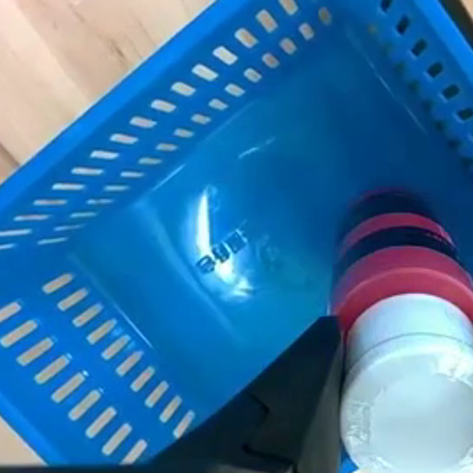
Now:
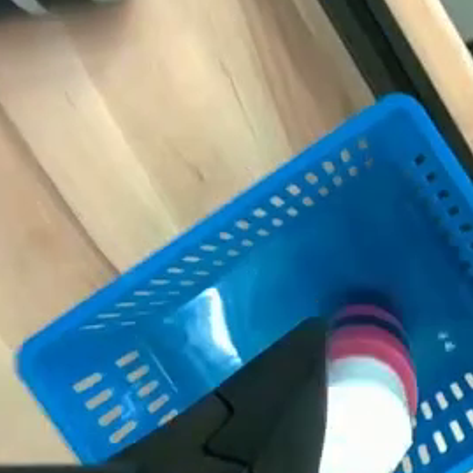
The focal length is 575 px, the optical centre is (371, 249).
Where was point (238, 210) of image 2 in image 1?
[149, 83]
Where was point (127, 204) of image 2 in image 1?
[36, 96]
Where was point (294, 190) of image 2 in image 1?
[227, 57]
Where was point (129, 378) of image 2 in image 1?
[60, 306]
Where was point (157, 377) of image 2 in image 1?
[98, 301]
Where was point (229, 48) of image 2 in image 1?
out of view
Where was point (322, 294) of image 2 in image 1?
[285, 191]
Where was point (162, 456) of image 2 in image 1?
on the gripper
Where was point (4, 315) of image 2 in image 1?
out of view
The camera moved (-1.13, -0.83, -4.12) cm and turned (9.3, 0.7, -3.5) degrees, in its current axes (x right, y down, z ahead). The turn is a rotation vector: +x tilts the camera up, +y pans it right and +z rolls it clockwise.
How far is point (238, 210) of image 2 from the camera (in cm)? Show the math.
Match in image 1: (149, 83)
Lens distortion: small
Without the rotation = (149, 83) rotated by (-9.3, -0.7, 3.5) degrees = (156, 167)
Parallax in x = 156 - 238 = -82 px
Pixels from centre = 156 - 371 = -215 px
Depth = (focal length × move right - pixels from centre × move ahead) / parallax = (575 × (-1.13) - (-215) × (-4.12)) / (-82) = (-649.75 - 885.8) / (-82) = -1535.55 / (-82) = 18.7 cm
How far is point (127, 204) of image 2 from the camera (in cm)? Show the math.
Match in image 1: (36, 96)
Lens distortion: small
Without the rotation = (36, 96) rotated by (-9.3, -0.7, 3.5) degrees = (44, 172)
Parallax in x = 44 - 127 = -83 px
Pixels from centre = 44 - 371 = -327 px
Depth = (focal length × move right - pixels from centre × move ahead) / parallax = (575 × (-1.13) - (-327) × (-4.12)) / (-83) = (-649.75 - 1347.24) / (-83) = -1996.99 / (-83) = 24.1 cm
